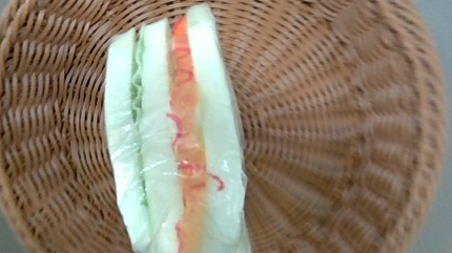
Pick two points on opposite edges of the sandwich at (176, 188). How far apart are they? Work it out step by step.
Actual size ~ 4.4 cm
Edges: (117, 198), (245, 177)
Apparent size = sqrt((245 - 117)**2 + (198 - 177)**2) = 130 px
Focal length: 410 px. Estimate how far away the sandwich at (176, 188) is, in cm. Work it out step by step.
Distance = focal length * actual size / apparent size = 410 * 4.4 / 130 = 13.9 cm
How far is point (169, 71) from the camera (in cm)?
15.3
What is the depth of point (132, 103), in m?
0.150
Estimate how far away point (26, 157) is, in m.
0.284
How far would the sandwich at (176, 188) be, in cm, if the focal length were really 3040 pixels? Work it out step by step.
Distance = focal length * actual size / apparent size = 3040 * 4.4 / 130 = 102.9 cm
